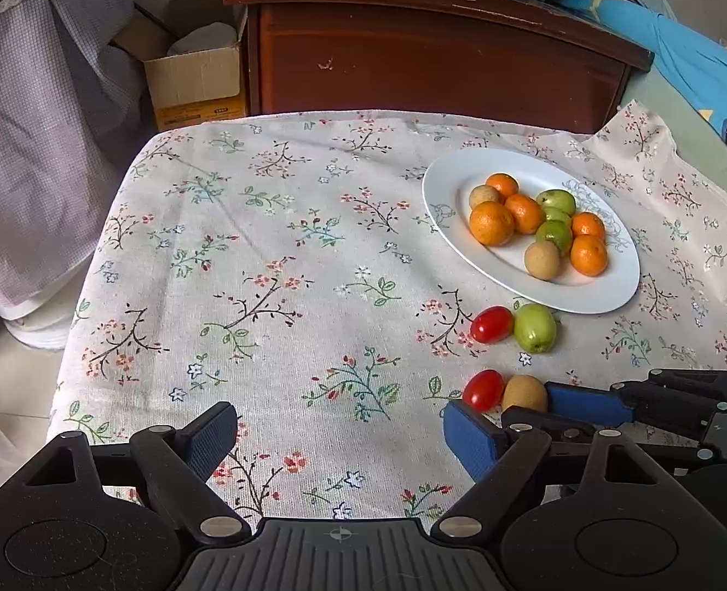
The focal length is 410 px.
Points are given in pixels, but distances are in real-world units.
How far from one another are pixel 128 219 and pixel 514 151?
383 mm

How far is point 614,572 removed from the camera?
0.042 metres

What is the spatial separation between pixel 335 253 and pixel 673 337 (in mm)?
281

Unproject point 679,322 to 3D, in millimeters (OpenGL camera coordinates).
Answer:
(270, -20, -271)

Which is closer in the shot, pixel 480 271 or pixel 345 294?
pixel 345 294

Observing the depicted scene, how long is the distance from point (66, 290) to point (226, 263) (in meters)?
0.409

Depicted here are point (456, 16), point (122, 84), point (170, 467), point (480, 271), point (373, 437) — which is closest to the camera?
point (170, 467)

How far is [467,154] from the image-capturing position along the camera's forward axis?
36.5cm

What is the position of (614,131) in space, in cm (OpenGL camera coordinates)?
(31.6, 20.7, -41.2)

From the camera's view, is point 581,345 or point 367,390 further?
point 581,345

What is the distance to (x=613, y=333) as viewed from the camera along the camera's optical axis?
25.5 centimetres

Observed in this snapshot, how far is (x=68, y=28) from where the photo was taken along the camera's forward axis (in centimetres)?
29.1

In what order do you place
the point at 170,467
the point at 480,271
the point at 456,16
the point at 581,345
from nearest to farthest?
the point at 170,467 → the point at 581,345 → the point at 480,271 → the point at 456,16

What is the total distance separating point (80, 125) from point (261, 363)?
38.7cm

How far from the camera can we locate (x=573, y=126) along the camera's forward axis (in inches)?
17.45

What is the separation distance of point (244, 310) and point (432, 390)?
0.120m

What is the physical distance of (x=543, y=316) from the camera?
9.16 inches

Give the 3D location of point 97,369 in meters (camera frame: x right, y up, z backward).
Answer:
(-0.150, -0.041, -0.193)

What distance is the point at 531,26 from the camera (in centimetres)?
32.2

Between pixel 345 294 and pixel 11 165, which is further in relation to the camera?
pixel 11 165

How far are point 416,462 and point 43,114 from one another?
0.507m

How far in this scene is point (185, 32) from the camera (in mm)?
589

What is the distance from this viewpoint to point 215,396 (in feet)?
0.655
